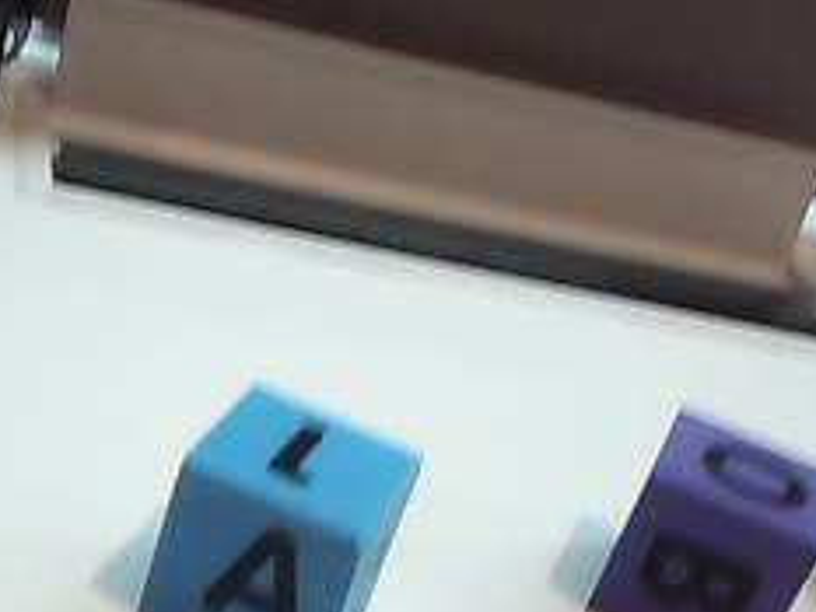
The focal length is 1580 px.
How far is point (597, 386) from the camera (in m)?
0.613
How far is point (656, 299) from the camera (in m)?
0.702
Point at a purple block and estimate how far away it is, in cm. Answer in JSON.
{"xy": [719, 543], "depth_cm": 44.8}
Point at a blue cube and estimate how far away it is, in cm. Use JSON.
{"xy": [285, 508], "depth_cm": 38.5}
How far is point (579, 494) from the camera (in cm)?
53.5
